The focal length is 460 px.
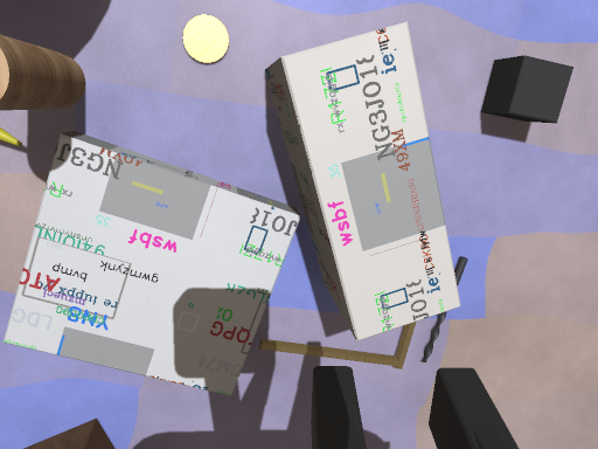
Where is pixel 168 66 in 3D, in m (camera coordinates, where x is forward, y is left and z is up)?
(0.210, 0.059, 0.071)

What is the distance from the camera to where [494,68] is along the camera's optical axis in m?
0.230

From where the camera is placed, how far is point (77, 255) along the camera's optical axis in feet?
0.671

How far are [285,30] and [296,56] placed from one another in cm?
6.8

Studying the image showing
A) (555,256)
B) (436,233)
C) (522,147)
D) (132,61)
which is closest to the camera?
(436,233)

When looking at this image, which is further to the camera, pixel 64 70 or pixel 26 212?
pixel 26 212

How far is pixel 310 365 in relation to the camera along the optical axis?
260 mm

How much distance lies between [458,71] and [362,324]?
0.136m

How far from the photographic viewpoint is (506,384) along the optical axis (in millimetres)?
284

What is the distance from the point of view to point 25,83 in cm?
14.4

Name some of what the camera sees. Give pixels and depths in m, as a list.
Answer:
- box (147, 267): 0.211 m
- cylinder (37, 77): 0.153 m
- hex key (346, 353): 0.256 m
- coin (206, 39): 0.207 m
- cube (527, 89): 0.212 m

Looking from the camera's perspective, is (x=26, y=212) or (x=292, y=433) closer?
(x=26, y=212)

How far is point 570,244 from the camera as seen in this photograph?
0.266 meters

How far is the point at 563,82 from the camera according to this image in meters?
0.213

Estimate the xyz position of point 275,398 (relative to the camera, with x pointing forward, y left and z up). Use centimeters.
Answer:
(26.1, 1.3, -9.8)

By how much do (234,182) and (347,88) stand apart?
0.087 m

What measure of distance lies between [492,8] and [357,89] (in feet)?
0.374

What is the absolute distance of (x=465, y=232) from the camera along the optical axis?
25.4 cm
